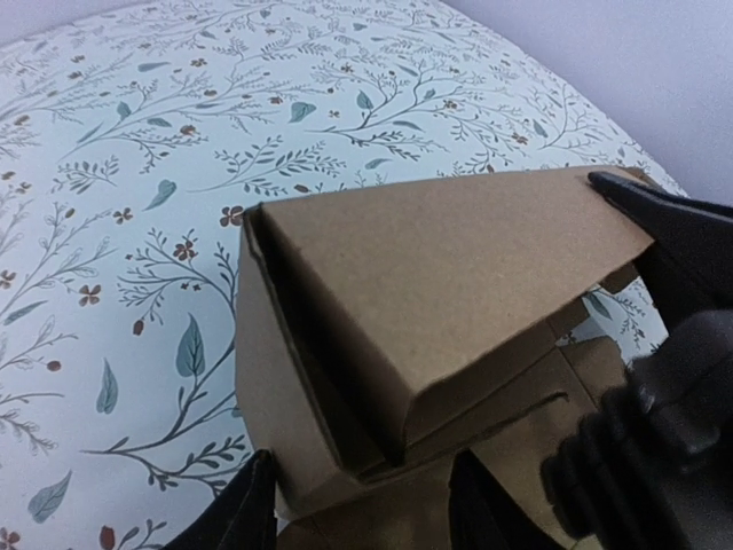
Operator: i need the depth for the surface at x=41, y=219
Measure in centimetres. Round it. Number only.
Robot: 18
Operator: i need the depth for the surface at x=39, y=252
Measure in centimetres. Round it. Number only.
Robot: 17
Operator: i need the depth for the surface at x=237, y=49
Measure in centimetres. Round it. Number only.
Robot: 33
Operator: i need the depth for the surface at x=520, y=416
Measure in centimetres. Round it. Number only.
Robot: 18
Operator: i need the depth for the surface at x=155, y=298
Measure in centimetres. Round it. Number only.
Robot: 18
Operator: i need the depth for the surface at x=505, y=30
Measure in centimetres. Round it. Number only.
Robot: 59
